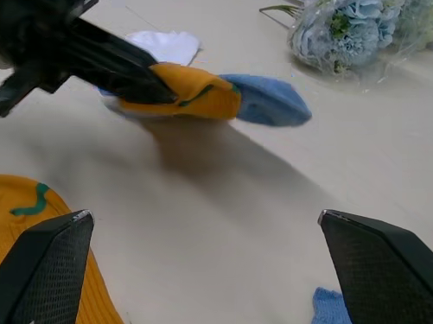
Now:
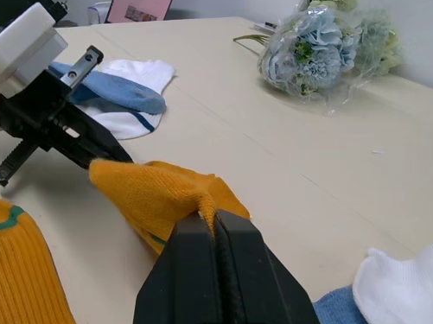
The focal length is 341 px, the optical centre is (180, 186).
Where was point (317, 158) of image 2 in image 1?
[351, 141]
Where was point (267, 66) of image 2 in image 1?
[299, 41]
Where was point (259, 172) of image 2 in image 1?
[292, 155]
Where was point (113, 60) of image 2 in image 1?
[136, 32]
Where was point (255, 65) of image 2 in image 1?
[284, 39]
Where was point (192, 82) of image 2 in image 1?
[218, 57]
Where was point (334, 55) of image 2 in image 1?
[373, 30]
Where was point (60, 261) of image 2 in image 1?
[95, 245]
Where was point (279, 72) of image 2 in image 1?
[312, 47]
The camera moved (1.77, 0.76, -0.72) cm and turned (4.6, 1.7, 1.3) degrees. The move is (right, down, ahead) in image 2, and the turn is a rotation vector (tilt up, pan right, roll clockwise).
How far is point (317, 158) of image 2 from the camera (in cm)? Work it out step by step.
In image 1: (351, 141)
Lens distortion: small
Without the rotation = (351, 141) rotated by (-4.6, -1.7, -1.3) degrees = (337, 165)
Parallax in x = 337 - 317 = 20 px
Pixels from centre = 337 - 180 = 157 px
Depth = (focal length * move right - pixels from centre * move ahead) / parallax = (341 * 1.77 - 157 * (-0.72)) / 20 = (603.57 - (-113.04)) / 20 = 716.61 / 20 = 35.8 cm
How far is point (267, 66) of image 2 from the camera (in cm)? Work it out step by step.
In image 1: (299, 41)
Lens distortion: small
Without the rotation = (299, 41) rotated by (-4.6, -1.7, -1.3) degrees = (282, 71)
Parallax in x = 282 - 267 = 15 px
Pixels from centre = 282 - 180 = 102 px
Depth = (focal length * move right - pixels from centre * move ahead) / parallax = (341 * 1.77 - 102 * (-0.72)) / 15 = (603.57 - (-73.44)) / 15 = 677.01 / 15 = 45.1 cm
